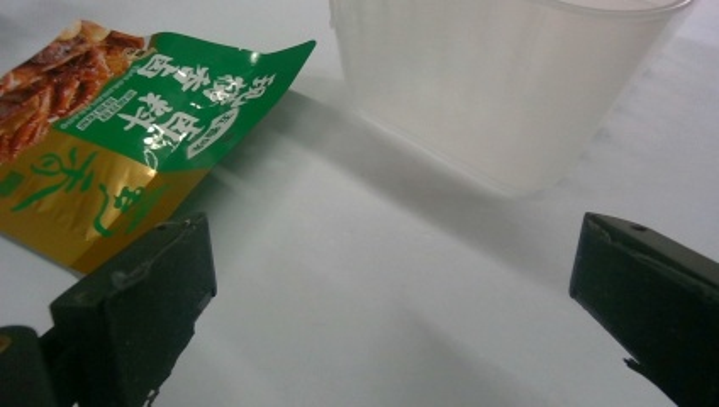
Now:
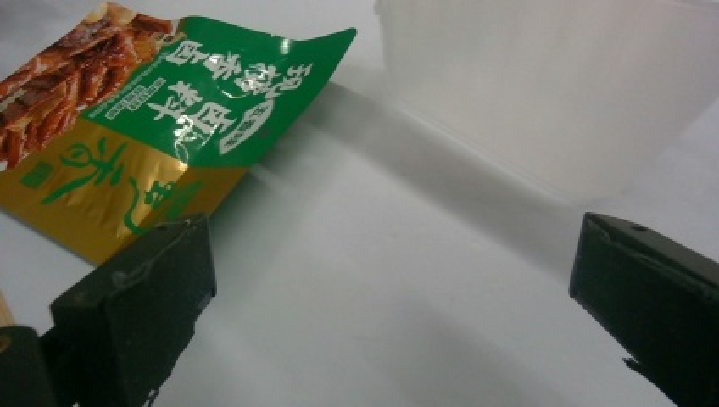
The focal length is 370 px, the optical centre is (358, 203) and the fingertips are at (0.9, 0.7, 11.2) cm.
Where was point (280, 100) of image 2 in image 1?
[244, 108]
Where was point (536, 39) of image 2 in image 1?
[468, 47]
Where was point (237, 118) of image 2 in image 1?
[204, 126]
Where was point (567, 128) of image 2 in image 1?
[502, 125]
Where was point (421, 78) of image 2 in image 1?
[374, 85]
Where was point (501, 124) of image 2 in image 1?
[448, 125]
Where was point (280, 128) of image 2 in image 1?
[242, 132]
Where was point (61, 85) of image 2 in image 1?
[34, 99]
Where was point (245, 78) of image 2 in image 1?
[213, 90]
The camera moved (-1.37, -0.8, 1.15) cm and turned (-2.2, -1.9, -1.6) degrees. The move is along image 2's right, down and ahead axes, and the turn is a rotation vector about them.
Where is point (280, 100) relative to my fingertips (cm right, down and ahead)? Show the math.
Match in image 1: (244, 108)
Lens distortion: small
Without the rotation = (244, 108) rotated by (2.2, 1.9, 1.6) degrees = (259, 91)
Parallax in x = 259 − 280 = -21 px
Pixels from centre = 259 − 358 = -99 px
Depth = (focal length × move right − pixels from centre × move ahead) ÷ parallax = (370 × (-1.37) − (-99) × 1.15) ÷ (-21) = (-506.9 − (-113.85)) ÷ (-21) = -393.05 ÷ (-21) = 18.7 cm
Right of the camera = (x − centre x) × depth ÷ focal length = (280 − 358) × 18.7 ÷ 370 = -3.9 cm
Down from the camera = (y − centre y) × depth ÷ focal length = (100 − 203) × 18.7 ÷ 370 = -5.2 cm
From the fingertips = (right, down, depth) − fingertips = (-3.9, -5.2, 18.7) − (0.9, 0.7, 11.2) = (-4.8, -5.9, 7.5) cm
If I closed now, would that point be between the fingertips? no
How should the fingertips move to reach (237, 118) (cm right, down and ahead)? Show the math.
Match in image 1: (204, 126)
Lens distortion: small
Without the rotation = (204, 126) rotated by (2.2, 1.9, 1.6) degrees = (219, 108)
Parallax in x = 219 − 237 = -18 px
Pixels from centre = 219 − 358 = -139 px
Depth = (focal length × move right − pixels from centre × move ahead) ÷ parallax = (370 × (-1.37) − (-139) × 1.15) ÷ (-18) = (-506.9 − (-159.85)) ÷ (-18) = -347.05 ÷ (-18) = 19.3 cm
Right of the camera = (x − centre x) × depth ÷ focal length = (237 − 358) × 19.3 ÷ 370 = -6.3 cm
Down from the camera = (y − centre y) × depth ÷ focal length = (118 − 203) × 19.3 ÷ 370 = -4.4 cm
From the fingertips = (right, down, depth) − fingertips = (-6.3, -4.4, 19.3) − (0.9, 0.7, 11.2) = (-7.2, -5.1, 8.1) cm
If I closed now, would that point be between the fingertips? no
